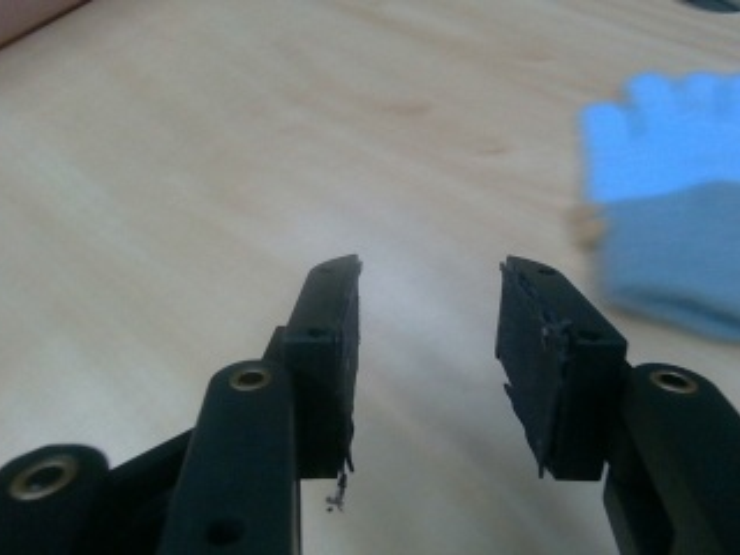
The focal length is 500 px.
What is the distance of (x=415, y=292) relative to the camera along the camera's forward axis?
17.6 cm

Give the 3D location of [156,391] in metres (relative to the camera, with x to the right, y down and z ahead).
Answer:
(-0.070, 0.037, 0.165)

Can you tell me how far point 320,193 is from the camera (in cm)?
20.6

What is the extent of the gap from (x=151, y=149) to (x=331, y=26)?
118 mm

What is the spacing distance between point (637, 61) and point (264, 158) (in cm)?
18.0

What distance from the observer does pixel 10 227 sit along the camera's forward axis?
212 mm

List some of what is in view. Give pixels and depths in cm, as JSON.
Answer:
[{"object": "glove", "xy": [706, 218], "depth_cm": 16.5}]

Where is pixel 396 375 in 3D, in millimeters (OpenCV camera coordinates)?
(9, 31, 160)

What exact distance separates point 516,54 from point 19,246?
238mm

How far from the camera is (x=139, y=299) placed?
0.186 meters

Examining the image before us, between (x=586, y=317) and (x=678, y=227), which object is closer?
(x=586, y=317)

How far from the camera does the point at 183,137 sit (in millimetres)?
233

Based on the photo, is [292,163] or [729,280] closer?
[729,280]

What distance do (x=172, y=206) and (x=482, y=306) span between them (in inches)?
5.19

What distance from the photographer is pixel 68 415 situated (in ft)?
0.537

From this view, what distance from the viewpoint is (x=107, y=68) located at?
26.9 centimetres

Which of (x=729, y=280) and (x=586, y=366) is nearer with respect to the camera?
(x=586, y=366)

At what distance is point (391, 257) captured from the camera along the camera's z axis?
0.607ft
